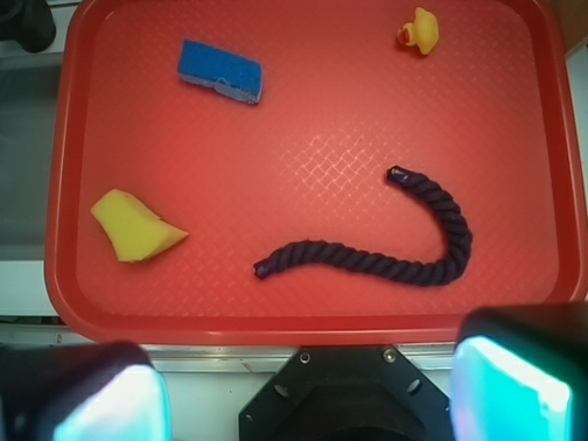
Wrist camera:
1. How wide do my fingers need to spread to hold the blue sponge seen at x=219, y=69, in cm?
3.0
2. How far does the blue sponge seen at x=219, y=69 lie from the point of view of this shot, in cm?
28.4
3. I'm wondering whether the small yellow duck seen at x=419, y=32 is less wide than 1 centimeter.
nope
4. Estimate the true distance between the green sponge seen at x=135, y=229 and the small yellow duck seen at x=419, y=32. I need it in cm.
25.6
